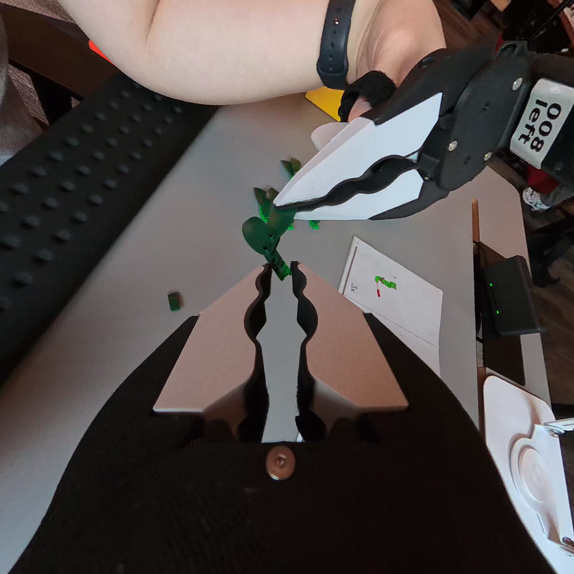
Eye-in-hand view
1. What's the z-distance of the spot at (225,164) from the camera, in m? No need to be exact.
Roughly 0.32 m from the viewpoint.
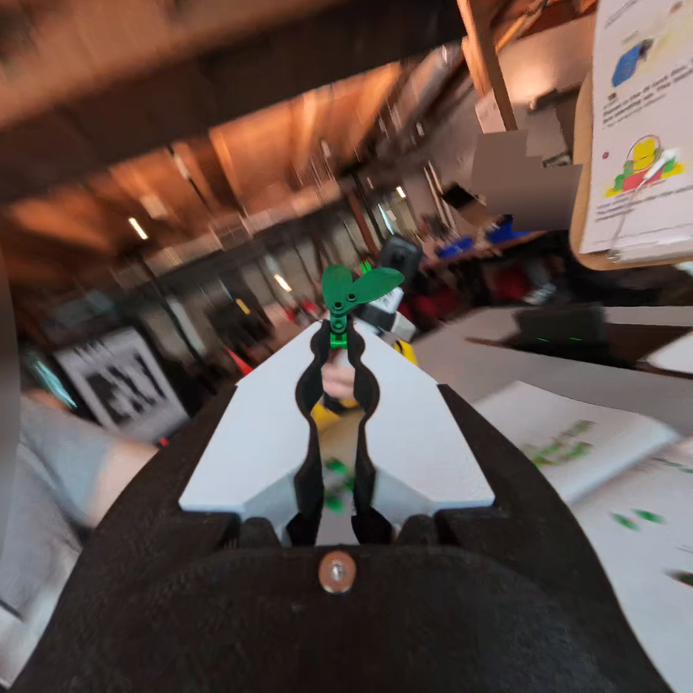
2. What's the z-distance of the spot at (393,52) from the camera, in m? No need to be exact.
Roughly 2.78 m from the viewpoint.
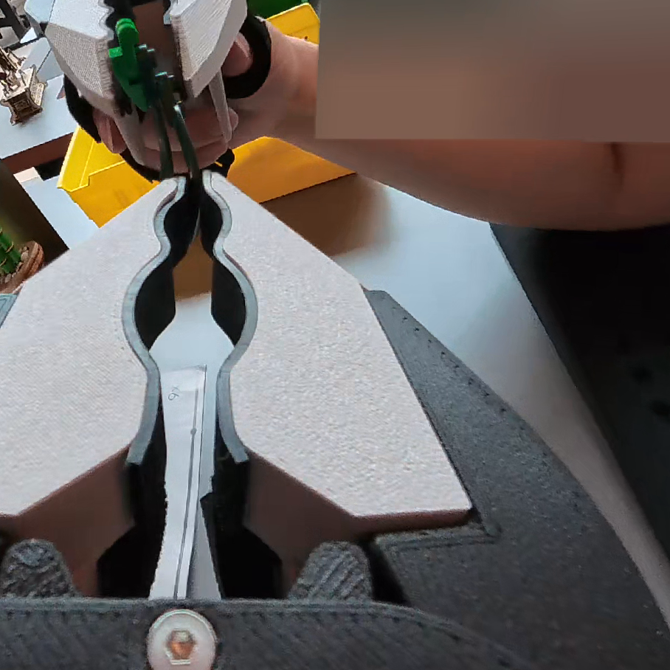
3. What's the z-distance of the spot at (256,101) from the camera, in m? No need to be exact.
Roughly 0.28 m from the viewpoint.
